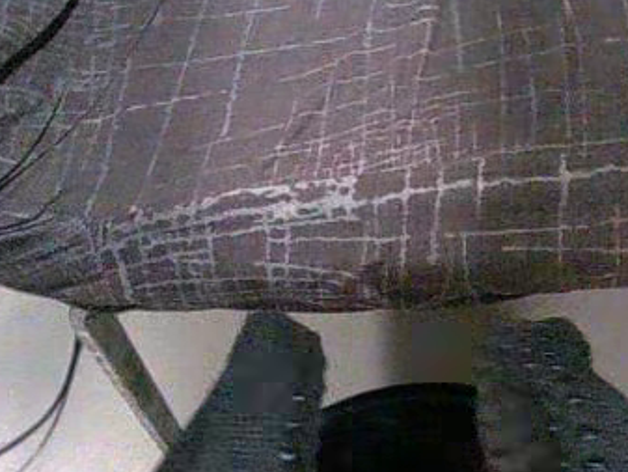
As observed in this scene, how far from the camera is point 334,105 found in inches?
11.72

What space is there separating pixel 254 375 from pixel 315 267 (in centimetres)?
21.4

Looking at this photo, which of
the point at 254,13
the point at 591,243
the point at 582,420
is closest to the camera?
the point at 582,420

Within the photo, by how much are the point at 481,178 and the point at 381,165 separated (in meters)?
0.04

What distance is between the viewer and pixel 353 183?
28.2 cm

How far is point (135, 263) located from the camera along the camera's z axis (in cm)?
31.0

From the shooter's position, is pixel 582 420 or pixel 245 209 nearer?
pixel 582 420

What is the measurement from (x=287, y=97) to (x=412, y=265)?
8.4 centimetres

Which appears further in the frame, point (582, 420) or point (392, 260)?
point (392, 260)

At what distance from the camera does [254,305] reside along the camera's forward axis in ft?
1.04

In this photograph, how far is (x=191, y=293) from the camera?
316 mm

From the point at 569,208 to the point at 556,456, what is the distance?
0.20 m

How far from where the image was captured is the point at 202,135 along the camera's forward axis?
0.999ft

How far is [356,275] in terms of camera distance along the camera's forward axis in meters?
0.29

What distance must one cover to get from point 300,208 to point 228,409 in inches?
8.42

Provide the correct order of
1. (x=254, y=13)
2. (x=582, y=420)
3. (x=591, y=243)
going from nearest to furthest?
(x=582, y=420) < (x=591, y=243) < (x=254, y=13)

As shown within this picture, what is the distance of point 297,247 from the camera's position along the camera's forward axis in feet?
0.96

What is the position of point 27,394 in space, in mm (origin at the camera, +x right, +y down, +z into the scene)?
(-283, 157, 745)

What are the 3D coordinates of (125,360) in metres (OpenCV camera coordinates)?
(-0.117, 0.078, 0.468)

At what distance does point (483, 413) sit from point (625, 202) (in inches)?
7.39

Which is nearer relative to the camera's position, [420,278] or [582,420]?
[582,420]

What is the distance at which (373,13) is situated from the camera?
0.31 meters

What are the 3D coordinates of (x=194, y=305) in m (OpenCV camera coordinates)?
(-0.051, 0.030, 0.325)
